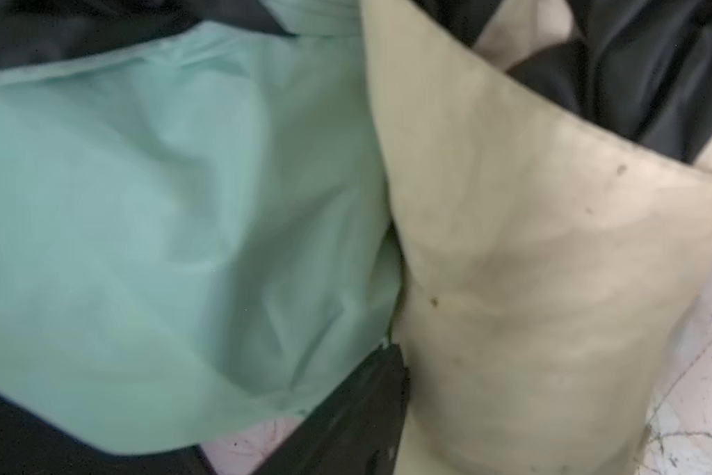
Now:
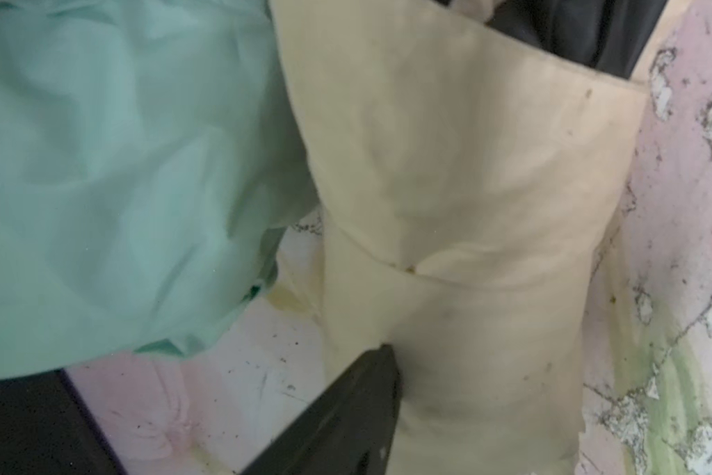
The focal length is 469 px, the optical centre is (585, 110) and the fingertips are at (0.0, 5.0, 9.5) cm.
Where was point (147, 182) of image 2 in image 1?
[288, 247]
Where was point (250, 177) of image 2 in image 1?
[382, 235]
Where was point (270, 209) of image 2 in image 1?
[398, 272]
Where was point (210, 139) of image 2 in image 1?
[349, 194]
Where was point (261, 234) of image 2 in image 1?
[393, 300]
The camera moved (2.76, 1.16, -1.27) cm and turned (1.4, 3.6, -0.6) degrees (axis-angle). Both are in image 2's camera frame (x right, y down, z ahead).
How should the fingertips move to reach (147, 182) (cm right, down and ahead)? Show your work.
Match in image 1: (288, 247)
Lens distortion: small
With the camera's turn undone = (288, 247) rotated by (-1.4, -3.6, 0.6) degrees = (241, 262)
Shift in x = 241 - 147 = 94 px
Pixels from centre = 241 - 585 = -344 px
Depth = (focal length * move right - pixels from centre * move ahead) / shift = (469 * 2.76 - (-344) * (-1.27)) / 94 = (1294.44 - 436.88) / 94 = 857.56 / 94 = 9.1 cm
Right of the camera = (x - centre x) * depth / focal length = (147 - 585) * 9.1 / 469 = -8.5 cm
Down from the camera = (y - centre y) * depth / focal length = (182 - 110) * 9.1 / 469 = 1.4 cm
From the fingertips = (right, down, depth) - fingertips = (-8.5, 1.4, 9.1) - (0.0, 5.0, 9.5) = (-8.5, -3.6, -0.4) cm
Would the fingertips close on that exact spot? no
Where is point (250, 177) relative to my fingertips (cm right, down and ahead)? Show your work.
Match in image 1: (382, 235)
Lens distortion: small
With the camera's turn undone = (382, 235) rotated by (-1.4, -3.6, 0.6) degrees = (343, 249)
Shift in x = 343 - 250 = 93 px
Pixels from centre = 343 - 585 = -242 px
Depth = (focal length * move right - pixels from centre * move ahead) / shift = (469 * 2.76 - (-242) * (-1.27)) / 93 = (1294.44 - 307.34) / 93 = 987.1 / 93 = 10.6 cm
Right of the camera = (x - centre x) * depth / focal length = (250 - 585) * 10.6 / 469 = -7.6 cm
Down from the camera = (y - centre y) * depth / focal length = (177 - 110) * 10.6 / 469 = 1.5 cm
From the fingertips = (right, down, depth) - fingertips = (-7.6, 1.5, 10.6) - (0.0, 5.0, 9.5) = (-7.6, -3.5, 1.1) cm
Would the fingertips close on that exact spot? no
